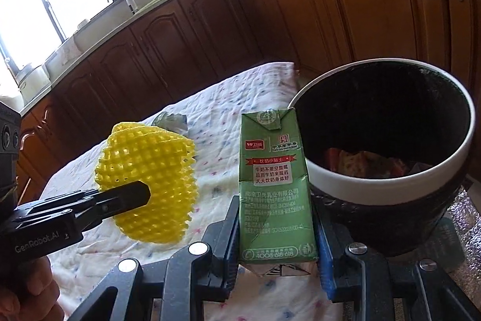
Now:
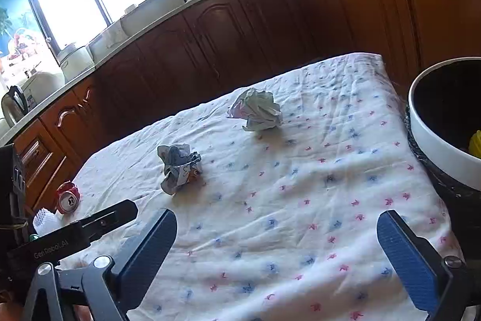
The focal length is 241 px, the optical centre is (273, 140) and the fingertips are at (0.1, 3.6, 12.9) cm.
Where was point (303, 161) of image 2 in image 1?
[200, 175]
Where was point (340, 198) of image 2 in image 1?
[221, 207]
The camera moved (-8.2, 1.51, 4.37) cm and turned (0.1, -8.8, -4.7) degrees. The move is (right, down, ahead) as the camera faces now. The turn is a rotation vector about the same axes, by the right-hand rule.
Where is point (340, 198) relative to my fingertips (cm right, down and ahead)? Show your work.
In image 1: (221, 207)
Lens distortion: too large to triangulate
Depth by eye: about 20.3 cm
Right of the camera: about 5.9 cm
Down from the camera: about 5.1 cm
Offset = (right, down, depth) - fingertips = (5.9, 5.1, 20.3) - (0.1, 3.6, 12.9) = (5.8, 1.5, 7.4) cm
Is that point where the fingertips would close? no
